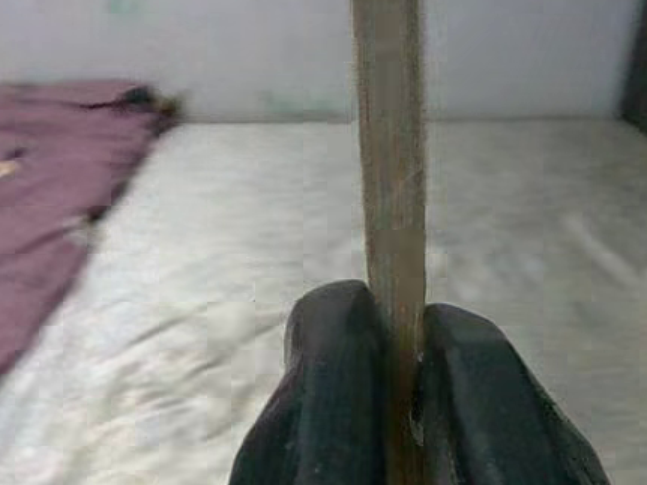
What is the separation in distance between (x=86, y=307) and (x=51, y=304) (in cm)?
4.3

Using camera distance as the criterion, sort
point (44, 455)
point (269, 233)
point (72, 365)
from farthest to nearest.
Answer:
point (269, 233) → point (72, 365) → point (44, 455)

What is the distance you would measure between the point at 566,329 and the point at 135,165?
843 millimetres

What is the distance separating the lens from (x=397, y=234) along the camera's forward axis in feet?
0.297

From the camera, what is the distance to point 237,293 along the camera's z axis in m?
0.816

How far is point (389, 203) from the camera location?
0.090m

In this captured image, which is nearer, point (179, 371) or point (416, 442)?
point (416, 442)

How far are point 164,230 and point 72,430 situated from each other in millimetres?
419

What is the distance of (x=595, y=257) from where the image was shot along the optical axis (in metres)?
0.887

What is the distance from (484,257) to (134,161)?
693 mm

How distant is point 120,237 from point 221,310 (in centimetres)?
26.4

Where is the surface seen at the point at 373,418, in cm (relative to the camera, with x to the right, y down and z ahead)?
(0.5, 2.0, 6.6)

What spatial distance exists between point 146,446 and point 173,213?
50.5cm

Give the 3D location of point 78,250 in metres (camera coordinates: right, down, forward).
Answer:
(-0.356, 0.012, 0.901)

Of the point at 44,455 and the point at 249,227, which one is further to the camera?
the point at 249,227

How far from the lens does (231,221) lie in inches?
39.26

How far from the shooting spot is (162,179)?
1151mm

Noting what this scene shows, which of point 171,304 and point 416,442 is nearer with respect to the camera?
point 416,442

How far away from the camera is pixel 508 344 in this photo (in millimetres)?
78

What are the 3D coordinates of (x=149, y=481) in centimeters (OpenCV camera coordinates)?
(-16.0, 21.9, 55.2)

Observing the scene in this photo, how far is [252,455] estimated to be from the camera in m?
0.066

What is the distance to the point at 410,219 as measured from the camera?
9.0cm

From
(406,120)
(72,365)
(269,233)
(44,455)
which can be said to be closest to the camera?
(406,120)
